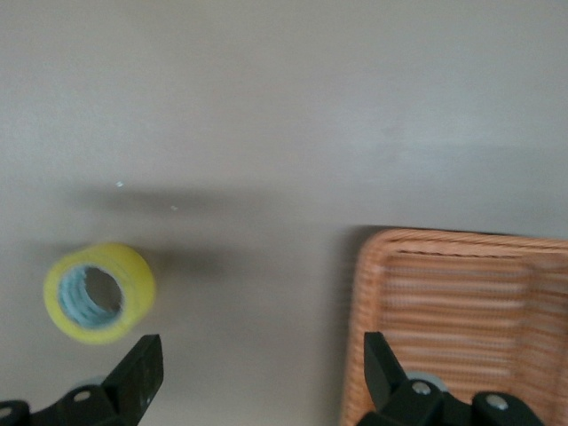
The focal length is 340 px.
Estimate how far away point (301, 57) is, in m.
0.379
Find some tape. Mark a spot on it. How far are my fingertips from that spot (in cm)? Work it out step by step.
Where the fingertips would meet: at (263, 339), depth ≈ 16.4 cm
Tape: at (93, 323), depth ≈ 37.6 cm
Forward = object depth - fingertip depth = 37.6 - 16.4 = 21.2 cm
Right of the fingertips ≈ -20.2 cm
Down from the fingertips ≈ 6.1 cm
Distance = √(forward² + right² + down²) = √(21.2² + (-20.2)² + 6.1²) = 29.9 cm
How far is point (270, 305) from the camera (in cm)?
42.0
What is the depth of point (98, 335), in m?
0.362
